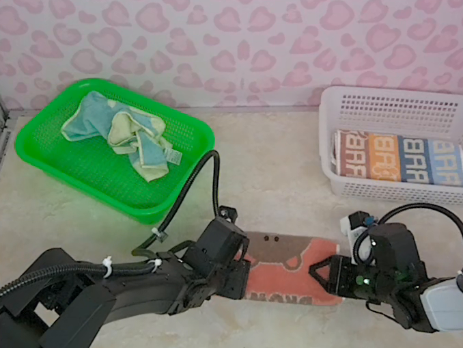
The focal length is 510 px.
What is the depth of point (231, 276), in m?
0.860
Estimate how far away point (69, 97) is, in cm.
115.3
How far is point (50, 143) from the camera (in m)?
1.134
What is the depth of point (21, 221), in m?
1.046
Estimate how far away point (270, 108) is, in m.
1.256
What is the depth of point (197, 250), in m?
0.749
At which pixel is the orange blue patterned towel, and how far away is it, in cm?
(371, 156), 109.4 cm
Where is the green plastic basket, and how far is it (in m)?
(126, 145), 1.118 m
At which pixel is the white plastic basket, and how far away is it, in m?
(413, 145), 1.101 m
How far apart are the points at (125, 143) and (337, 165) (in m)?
0.456
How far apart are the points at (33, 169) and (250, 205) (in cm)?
44.8
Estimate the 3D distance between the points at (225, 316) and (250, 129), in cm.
46.0
